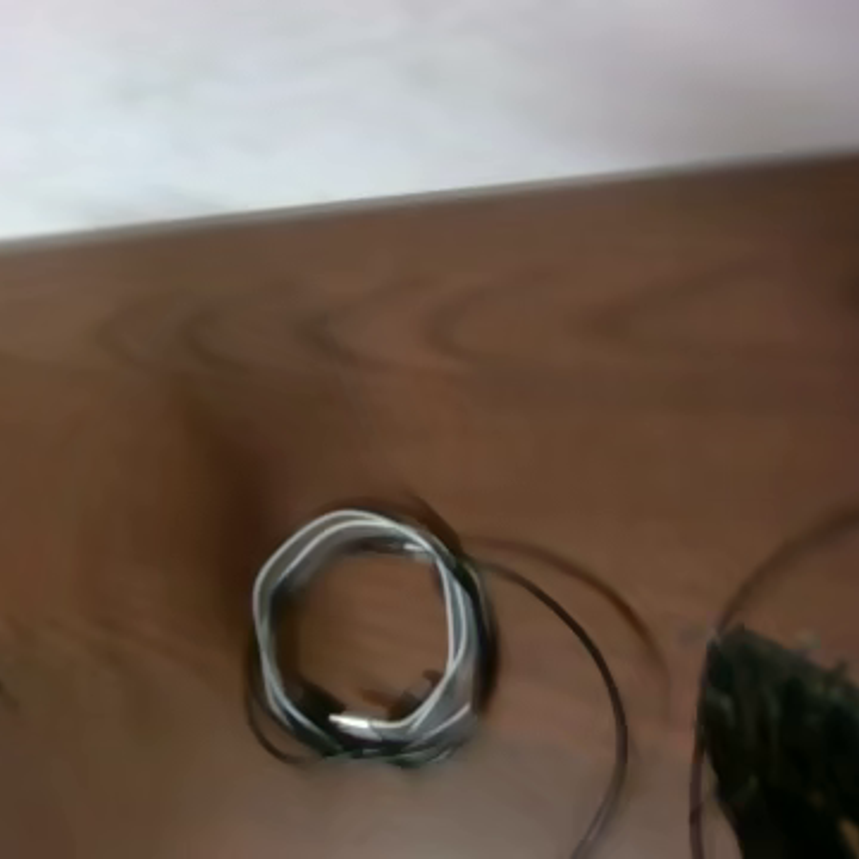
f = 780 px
Does the coil at (373, 631) appear on the left or right relative to the tool tip?
right

Guess how far the coil at (373, 631) is from the lens. Answer in centimeters. A rough figure will do. Spell it out.
forty-seven centimetres

